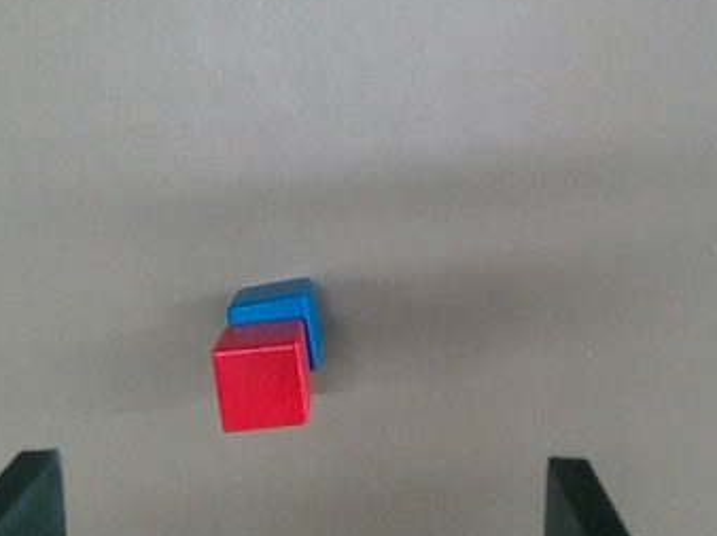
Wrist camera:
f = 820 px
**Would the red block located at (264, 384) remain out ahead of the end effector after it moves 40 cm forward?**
no

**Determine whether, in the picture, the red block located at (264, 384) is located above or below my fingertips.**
The red block located at (264, 384) appears above the fingertips in the picture.

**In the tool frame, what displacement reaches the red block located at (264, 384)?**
It's 4.4 cm to the left, 9.2 cm down and 28.8 cm forward in the gripper's frame.

